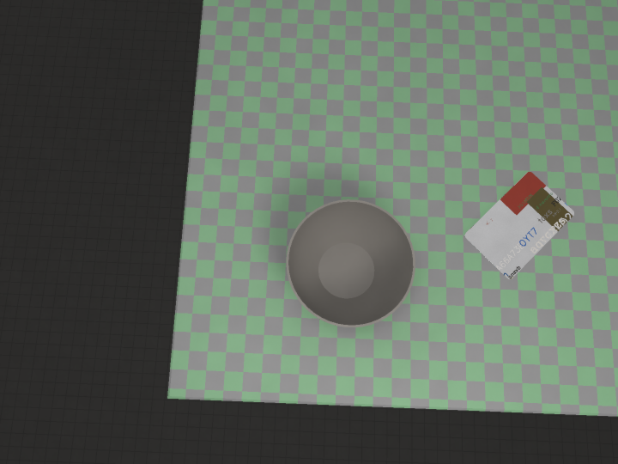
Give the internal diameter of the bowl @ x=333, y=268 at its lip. Approximately 9.5 cm
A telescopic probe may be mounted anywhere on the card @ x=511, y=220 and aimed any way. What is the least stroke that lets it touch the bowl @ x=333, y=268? Approximately 6.7 cm
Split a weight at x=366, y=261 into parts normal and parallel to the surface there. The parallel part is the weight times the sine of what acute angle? Approximately 1 degree
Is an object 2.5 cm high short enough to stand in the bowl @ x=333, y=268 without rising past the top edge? Yes
